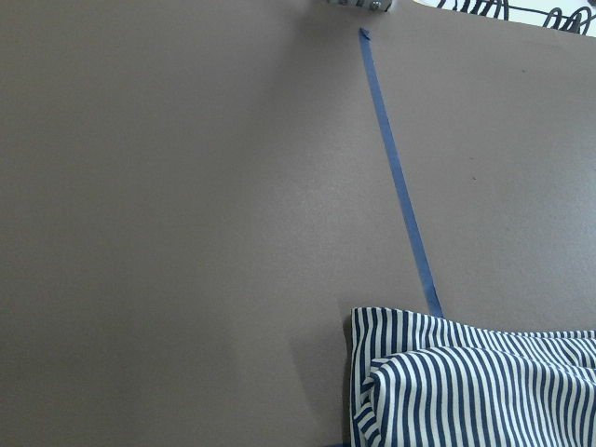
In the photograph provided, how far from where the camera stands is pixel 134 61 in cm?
32.3

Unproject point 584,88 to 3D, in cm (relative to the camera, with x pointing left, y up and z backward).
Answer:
(-31.4, 15.1, -47.3)

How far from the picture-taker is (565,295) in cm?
33.8

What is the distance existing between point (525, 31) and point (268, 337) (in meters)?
0.462

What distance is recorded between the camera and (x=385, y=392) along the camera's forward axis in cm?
23.2

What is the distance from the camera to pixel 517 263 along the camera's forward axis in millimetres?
339

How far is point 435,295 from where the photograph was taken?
305 millimetres

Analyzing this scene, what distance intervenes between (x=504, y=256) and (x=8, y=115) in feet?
1.199

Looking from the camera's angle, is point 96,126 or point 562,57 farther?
point 562,57

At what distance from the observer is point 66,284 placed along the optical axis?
24.2cm

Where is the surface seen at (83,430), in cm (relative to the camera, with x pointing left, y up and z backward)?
(10.7, -10.2, -21.5)

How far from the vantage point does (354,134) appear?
1.149ft

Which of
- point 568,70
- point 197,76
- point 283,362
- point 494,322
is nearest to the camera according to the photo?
point 283,362

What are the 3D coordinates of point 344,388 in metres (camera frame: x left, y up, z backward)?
(-0.027, -0.098, -0.259)

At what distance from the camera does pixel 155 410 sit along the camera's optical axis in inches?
8.95

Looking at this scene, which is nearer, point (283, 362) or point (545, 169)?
point (283, 362)

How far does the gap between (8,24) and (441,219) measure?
0.350 metres

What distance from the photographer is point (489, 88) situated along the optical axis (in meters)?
0.426

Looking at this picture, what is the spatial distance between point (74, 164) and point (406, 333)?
9.30 inches

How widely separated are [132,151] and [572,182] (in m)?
0.380

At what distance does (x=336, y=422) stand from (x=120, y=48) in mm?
302

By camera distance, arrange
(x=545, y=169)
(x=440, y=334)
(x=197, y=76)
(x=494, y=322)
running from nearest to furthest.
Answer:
(x=440, y=334)
(x=494, y=322)
(x=197, y=76)
(x=545, y=169)

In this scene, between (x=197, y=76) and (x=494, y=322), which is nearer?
(x=494, y=322)
